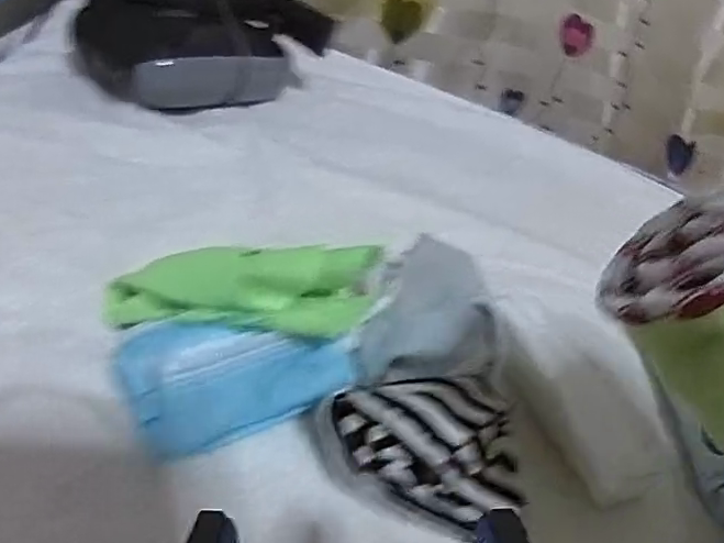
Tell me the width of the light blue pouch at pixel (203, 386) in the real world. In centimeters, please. About 3.7 centimeters across.
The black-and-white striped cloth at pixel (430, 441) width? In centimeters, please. It's about 5.7 centimeters across.
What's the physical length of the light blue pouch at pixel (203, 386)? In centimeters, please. Maybe 6.2 centimeters.
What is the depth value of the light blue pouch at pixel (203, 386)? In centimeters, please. I'd estimate 20.7 centimeters.
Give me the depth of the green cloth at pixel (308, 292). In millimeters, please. 228 millimeters or so.
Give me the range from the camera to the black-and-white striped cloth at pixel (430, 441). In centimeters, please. Around 21.4 centimeters.
